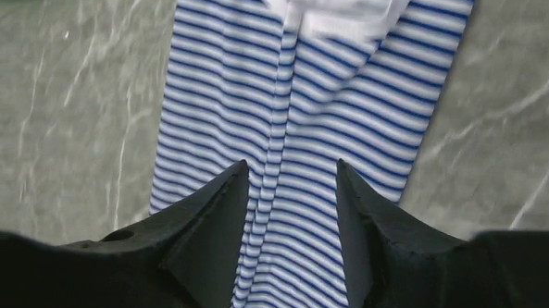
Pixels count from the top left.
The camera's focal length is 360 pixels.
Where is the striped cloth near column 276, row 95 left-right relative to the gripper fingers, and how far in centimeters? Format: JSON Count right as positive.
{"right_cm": -1.5}
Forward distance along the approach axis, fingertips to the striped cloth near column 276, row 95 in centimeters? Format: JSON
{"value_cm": 9.6}
